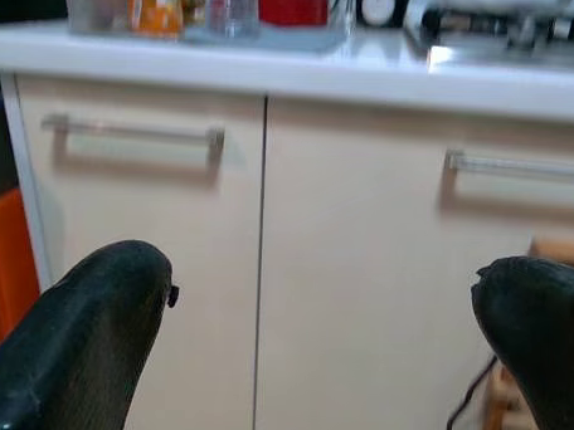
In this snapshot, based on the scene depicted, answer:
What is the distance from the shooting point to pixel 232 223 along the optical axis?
0.583 meters

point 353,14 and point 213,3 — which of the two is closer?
point 213,3

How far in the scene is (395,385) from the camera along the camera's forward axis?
642 millimetres

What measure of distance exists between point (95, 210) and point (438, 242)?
0.401m

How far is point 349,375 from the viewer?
64.7 centimetres

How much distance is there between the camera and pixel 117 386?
0.079 meters

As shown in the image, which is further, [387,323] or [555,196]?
[387,323]

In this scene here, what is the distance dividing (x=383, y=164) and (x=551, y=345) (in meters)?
0.451

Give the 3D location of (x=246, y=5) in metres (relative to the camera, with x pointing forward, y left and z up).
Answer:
(0.574, 0.046, 0.236)

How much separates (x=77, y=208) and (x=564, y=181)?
538mm

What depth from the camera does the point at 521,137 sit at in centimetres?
48.5

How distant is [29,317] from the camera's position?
0.068 meters

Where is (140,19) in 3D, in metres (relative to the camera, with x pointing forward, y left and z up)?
(0.537, 0.155, 0.207)

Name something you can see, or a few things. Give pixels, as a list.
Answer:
- cream cabinet doors [198, 304]

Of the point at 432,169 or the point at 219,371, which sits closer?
the point at 432,169

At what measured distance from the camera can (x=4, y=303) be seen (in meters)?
0.655

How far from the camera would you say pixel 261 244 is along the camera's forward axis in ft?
1.930

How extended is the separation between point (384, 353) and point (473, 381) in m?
0.115
